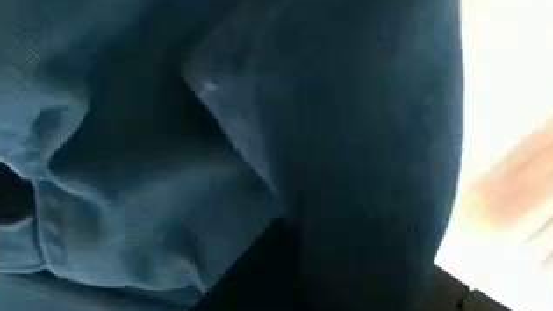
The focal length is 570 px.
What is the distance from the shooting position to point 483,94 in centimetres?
17.4

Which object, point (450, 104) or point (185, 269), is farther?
point (185, 269)

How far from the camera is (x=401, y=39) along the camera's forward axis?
0.282 ft

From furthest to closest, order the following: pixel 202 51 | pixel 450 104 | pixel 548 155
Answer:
pixel 548 155, pixel 202 51, pixel 450 104

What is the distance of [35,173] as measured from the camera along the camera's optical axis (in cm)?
11.8

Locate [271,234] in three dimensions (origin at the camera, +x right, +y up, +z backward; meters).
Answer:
(-0.001, -0.013, -0.094)

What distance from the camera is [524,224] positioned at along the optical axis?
8.31 inches

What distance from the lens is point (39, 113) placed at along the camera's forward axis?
11.0 cm

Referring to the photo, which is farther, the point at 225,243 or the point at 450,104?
the point at 225,243

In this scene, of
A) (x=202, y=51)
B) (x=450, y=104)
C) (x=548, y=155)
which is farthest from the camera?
(x=548, y=155)

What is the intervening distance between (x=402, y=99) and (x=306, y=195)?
0.85 inches

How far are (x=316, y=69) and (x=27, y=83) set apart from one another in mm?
55

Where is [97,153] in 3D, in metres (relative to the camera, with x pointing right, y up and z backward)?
(-0.037, 0.000, -0.117)

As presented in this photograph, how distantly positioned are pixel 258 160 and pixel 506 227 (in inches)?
5.43

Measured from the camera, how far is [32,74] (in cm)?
10.6

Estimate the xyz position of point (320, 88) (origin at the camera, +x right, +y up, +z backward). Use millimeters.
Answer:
(7, 11, -93)

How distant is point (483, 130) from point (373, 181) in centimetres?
11.0

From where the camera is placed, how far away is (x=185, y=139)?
0.119 meters

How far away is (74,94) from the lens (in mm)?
112

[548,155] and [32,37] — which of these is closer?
[32,37]

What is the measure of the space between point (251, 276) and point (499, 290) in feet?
0.589

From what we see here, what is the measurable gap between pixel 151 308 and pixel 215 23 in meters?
0.077

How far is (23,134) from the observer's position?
112 millimetres
